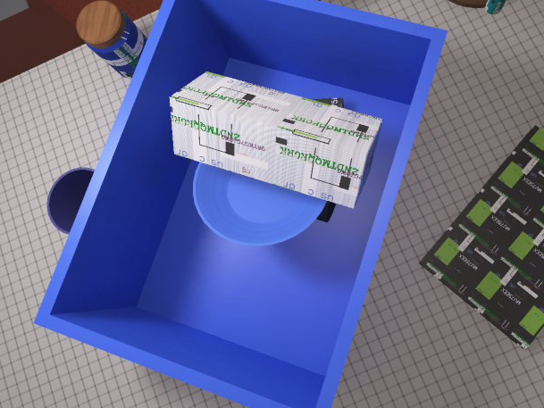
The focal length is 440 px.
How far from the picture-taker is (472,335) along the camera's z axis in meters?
0.525

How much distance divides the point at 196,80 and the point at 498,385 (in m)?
0.498

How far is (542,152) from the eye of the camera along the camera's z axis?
1.743 ft

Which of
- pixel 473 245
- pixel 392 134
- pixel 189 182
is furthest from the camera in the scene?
pixel 189 182

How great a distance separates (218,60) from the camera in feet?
2.065

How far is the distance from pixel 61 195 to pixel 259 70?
311 mm

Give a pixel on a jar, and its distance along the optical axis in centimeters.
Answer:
[112,36], 58.8 centimeters

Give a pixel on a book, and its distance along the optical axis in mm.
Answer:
[531,236], 517 mm

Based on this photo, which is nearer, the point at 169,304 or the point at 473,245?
the point at 473,245

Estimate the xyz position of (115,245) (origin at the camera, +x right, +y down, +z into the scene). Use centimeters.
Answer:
(-17.7, 4.7, 52.9)

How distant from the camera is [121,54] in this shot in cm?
61.7

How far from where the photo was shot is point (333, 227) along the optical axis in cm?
58.2

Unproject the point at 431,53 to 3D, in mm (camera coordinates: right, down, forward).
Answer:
(157, -149, 426)

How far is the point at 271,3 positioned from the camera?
47.6cm

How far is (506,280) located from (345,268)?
199 mm

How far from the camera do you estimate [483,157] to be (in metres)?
0.560

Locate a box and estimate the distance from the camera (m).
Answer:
[275, 137], 0.429 m

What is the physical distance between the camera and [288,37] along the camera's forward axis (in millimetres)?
535

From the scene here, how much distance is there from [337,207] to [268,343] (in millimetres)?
198

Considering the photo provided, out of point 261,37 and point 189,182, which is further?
point 189,182
